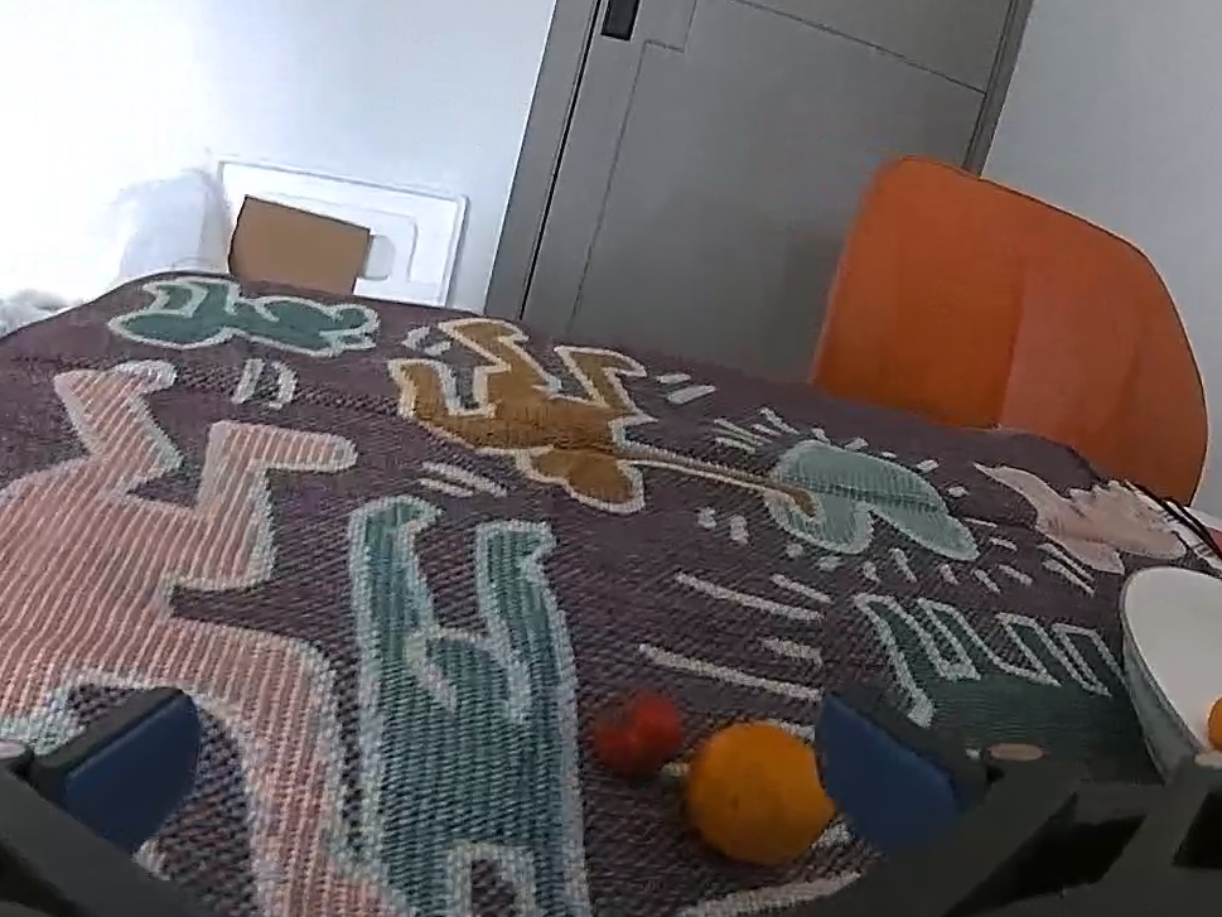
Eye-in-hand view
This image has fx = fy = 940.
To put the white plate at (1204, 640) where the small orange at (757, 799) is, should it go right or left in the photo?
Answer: Left
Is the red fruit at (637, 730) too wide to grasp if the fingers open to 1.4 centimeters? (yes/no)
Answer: Yes
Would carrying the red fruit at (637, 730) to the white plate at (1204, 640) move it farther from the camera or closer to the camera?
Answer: Farther
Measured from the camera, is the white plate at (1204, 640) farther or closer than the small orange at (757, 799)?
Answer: Farther
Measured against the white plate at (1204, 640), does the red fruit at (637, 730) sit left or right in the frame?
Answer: Left
